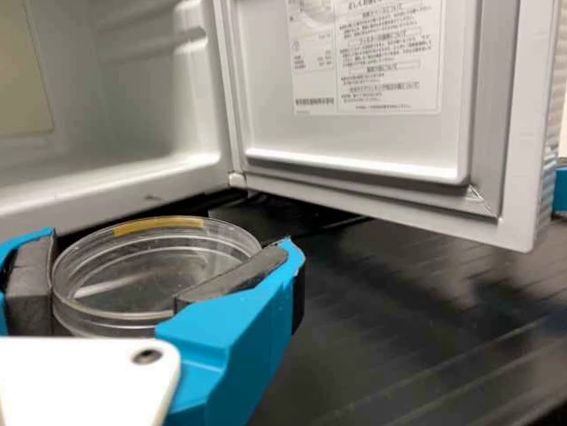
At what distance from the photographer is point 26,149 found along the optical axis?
0.566m

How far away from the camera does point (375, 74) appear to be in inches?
11.37

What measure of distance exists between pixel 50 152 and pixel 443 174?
553mm

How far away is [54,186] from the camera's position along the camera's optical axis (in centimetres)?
39.6

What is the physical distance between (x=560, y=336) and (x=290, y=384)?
0.150 m

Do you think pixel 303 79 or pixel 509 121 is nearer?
pixel 509 121

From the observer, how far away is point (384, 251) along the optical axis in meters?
0.345

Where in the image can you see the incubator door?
[373, 106]

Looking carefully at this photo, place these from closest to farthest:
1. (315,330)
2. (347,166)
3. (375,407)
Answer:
(375,407) → (315,330) → (347,166)

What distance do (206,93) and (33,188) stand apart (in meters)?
0.207

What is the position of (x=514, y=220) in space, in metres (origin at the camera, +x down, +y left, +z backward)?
(0.004, -0.137, -0.240)

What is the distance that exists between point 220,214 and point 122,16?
0.315m

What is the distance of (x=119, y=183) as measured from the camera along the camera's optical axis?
0.399m

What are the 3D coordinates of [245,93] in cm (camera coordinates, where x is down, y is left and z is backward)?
(-12.8, 4.1, -43.2)

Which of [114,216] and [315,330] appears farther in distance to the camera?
[114,216]

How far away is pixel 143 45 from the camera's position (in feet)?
1.746

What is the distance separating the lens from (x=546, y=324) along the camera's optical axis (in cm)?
23.2

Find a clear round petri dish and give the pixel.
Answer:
(141, 268)

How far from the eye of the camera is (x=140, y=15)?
0.520 meters
